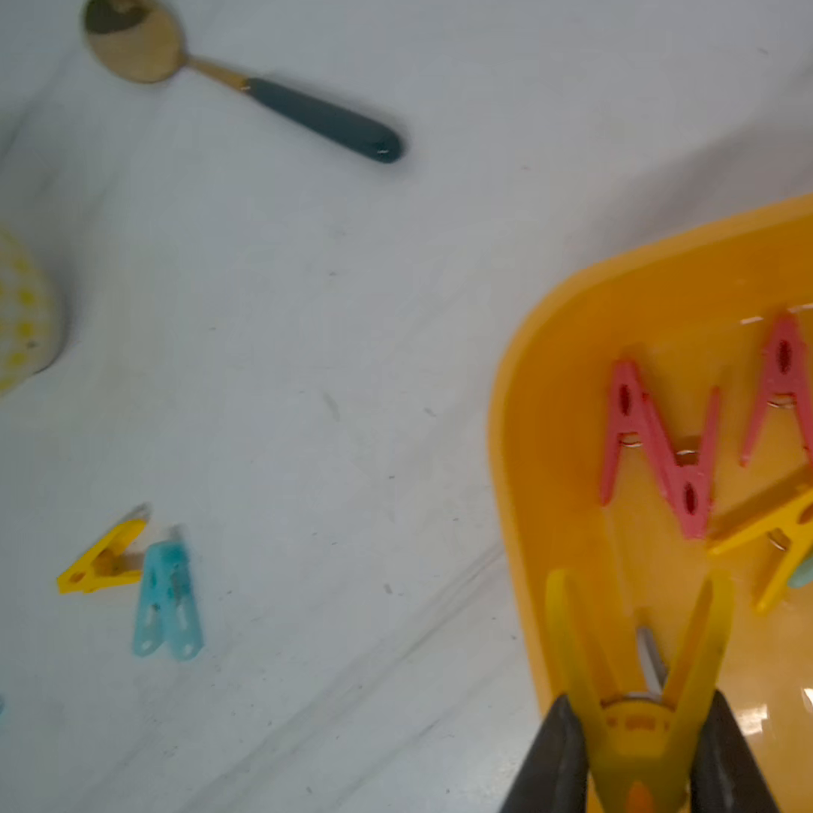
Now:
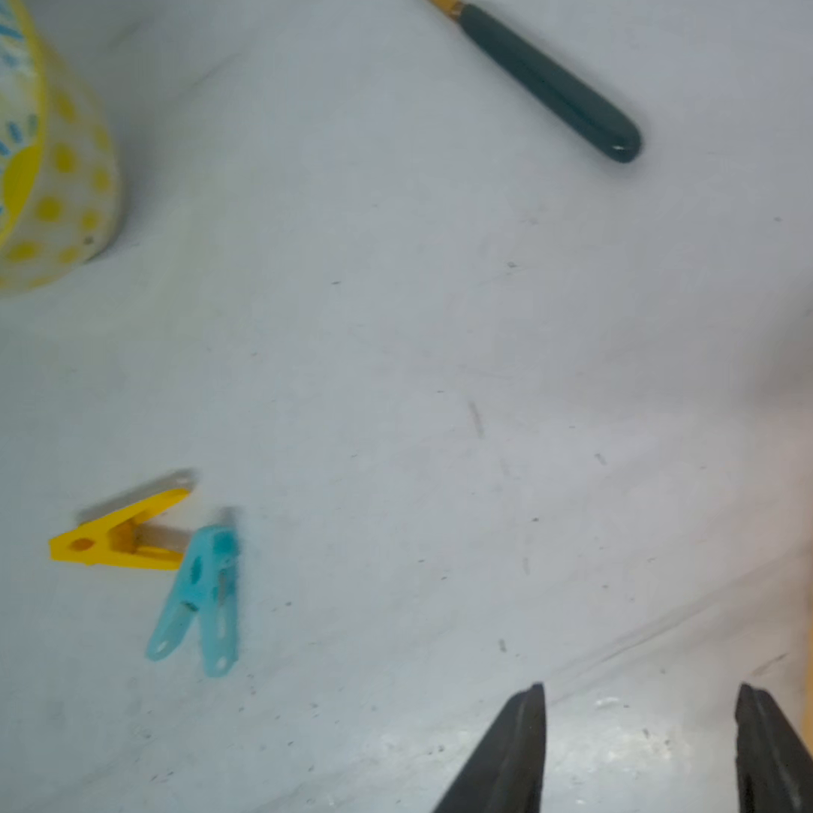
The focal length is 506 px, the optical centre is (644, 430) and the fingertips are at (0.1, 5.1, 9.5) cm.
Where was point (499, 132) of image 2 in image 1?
[300, 171]
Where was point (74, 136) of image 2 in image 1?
out of view
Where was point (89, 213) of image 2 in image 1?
[24, 323]
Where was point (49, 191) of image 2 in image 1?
out of view
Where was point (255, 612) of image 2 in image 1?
[208, 604]
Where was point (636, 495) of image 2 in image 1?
[463, 436]
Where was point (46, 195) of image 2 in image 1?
out of view
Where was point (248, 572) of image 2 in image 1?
[197, 574]
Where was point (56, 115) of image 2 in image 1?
out of view
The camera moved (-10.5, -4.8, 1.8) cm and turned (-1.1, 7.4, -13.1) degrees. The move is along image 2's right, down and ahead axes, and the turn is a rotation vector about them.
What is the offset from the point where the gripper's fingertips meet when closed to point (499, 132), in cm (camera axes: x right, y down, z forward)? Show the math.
Same point in image 1: (300, 171)
Lens distortion: small
With the camera's turn undone = (300, 171) rotated by (1.1, -7.4, 13.1) degrees = (270, 45)
Shift in x = 270 - 499 = -229 px
Pixels from centre = 270 - 644 = -374 px
Depth = (focal length × move right - pixels from centre × move ahead) / shift = (506 × (-10.5) - (-374) × 1.8) / (-229) = (-5313 - (-673.2)) / (-229) = -4639.8 / (-229) = 20.3 cm
Right of the camera ≈ -5.8 cm
Down from the camera ≈ -11.2 cm
Offset = (right, down, depth) - fingertips = (-5.8, -11.2, 20.3) - (0.1, 5.1, 9.5) = (-5.9, -16.3, 10.8) cm
Would the fingertips close on that exact spot? no
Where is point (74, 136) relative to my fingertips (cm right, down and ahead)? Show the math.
Same point in image 1: out of view, so can't triangulate
Depth ≈ 17.9 cm
Right of the camera ≈ -20.3 cm
Down from the camera ≈ -9.8 cm
Offset = (right, down, depth) - fingertips = (-20.3, -9.8, 17.9) - (0.1, 5.1, 9.5) = (-20.4, -14.9, 8.4) cm
Would the fingertips close on that exact spot? no
